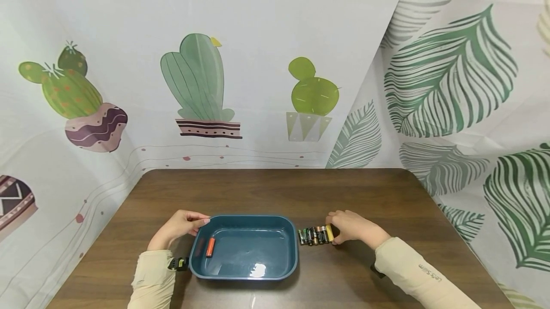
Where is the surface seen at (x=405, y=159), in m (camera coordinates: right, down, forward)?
(0.450, 0.019, 0.702)

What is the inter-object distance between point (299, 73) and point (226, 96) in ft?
0.649

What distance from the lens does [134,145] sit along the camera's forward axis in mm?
671

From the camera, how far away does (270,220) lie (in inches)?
21.73

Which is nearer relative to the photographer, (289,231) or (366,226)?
(366,226)

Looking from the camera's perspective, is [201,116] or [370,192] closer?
[201,116]

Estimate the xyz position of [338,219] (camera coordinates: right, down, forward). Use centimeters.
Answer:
(15.1, 17.5, 48.3)

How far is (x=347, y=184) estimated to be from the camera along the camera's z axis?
2.316ft

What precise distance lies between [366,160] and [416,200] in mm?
201

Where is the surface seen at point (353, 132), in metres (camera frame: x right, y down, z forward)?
(0.238, -0.076, 0.622)

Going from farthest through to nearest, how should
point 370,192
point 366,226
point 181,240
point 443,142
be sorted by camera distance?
point 370,192
point 181,240
point 443,142
point 366,226

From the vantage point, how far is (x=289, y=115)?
571mm

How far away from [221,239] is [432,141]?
61.6 centimetres

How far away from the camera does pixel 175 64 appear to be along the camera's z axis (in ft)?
1.535

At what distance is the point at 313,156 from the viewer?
70.8 cm

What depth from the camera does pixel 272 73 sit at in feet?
1.566

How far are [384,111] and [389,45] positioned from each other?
205mm

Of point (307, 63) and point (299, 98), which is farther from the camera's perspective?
point (299, 98)

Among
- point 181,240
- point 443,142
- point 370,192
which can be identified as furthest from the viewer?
point 370,192

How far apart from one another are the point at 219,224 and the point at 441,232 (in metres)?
0.605

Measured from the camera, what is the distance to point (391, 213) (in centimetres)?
59.7

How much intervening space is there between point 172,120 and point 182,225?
0.349 meters

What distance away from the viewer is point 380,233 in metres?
0.418
